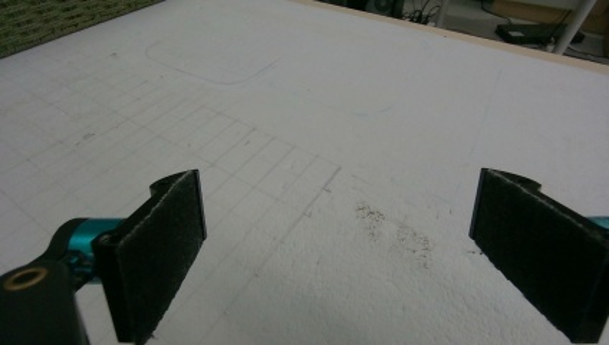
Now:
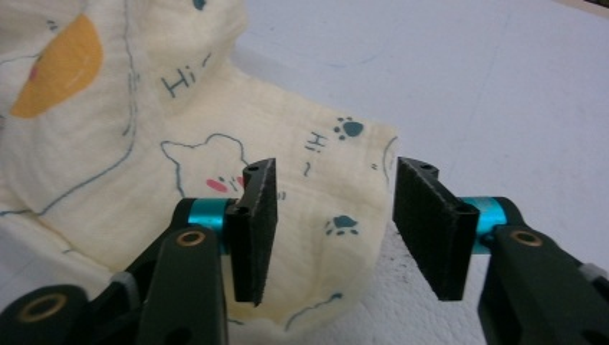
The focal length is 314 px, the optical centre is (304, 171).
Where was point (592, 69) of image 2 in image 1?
[576, 108]
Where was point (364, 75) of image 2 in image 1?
[383, 120]
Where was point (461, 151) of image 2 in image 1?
[467, 173]
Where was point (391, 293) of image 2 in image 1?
[416, 276]
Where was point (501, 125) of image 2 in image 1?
[500, 153]
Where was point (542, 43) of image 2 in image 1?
[531, 90]
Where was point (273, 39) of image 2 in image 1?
[311, 98]
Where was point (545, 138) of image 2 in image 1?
[538, 162]
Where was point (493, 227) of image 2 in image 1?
on the gripper
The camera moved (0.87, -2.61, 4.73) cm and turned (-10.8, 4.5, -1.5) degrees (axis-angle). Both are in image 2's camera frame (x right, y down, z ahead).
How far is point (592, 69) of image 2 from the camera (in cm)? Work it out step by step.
In image 1: (576, 108)
Lens distortion: small
Corrected for the turn = (576, 108) rotated by (10.8, -4.5, 1.5) degrees = (551, 56)
Parallax in x = 551 - 592 = -41 px
Pixels from centre = 551 - 304 = 247 px
Depth = (focal length * move right - pixels from centre * move ahead) / parallax = (314 * 0.87 - 247 * 4.73) / (-41) = (273.18 - 1168.31) / (-41) = -895.13 / (-41) = 21.8 cm
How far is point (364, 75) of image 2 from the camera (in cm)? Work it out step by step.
In image 1: (383, 120)
Lens distortion: small
Corrected for the turn = (383, 120) rotated by (10.8, -4.5, 1.5) degrees = (363, 60)
Parallax in y = 60 - 75 = -15 px
Pixels from centre = 60 - 171 = -111 px
Depth = (focal length * move down - pixels from centre * move ahead) / parallax = (314 * (-2.61) - (-111) * 4.73) / (-15) = (-819.54 - (-525.03)) / (-15) = -294.51 / (-15) = 19.6 cm
